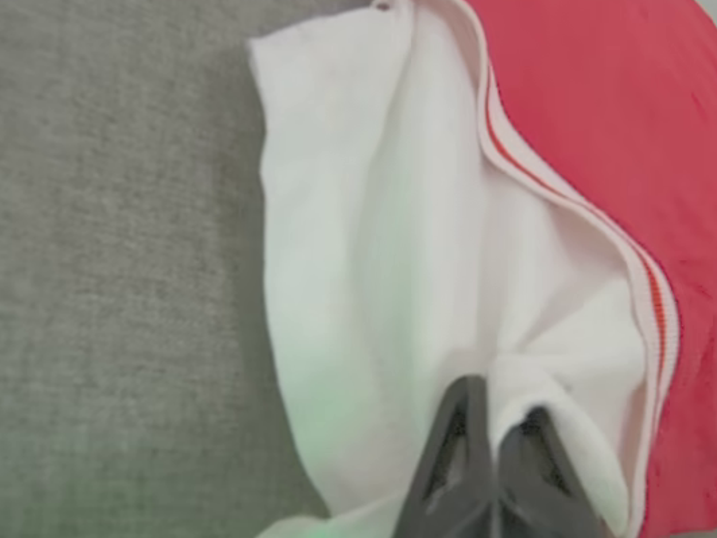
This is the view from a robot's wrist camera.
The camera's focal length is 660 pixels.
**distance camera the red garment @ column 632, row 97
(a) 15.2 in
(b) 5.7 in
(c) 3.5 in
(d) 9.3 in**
(d)

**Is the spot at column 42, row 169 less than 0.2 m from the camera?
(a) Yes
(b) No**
(a)

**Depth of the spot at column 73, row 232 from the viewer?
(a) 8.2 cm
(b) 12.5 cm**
(b)

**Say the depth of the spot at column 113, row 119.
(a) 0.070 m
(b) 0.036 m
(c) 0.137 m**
(c)

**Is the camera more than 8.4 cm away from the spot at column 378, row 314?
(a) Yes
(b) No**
(a)

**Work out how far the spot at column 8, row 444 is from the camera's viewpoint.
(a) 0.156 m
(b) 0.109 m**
(b)

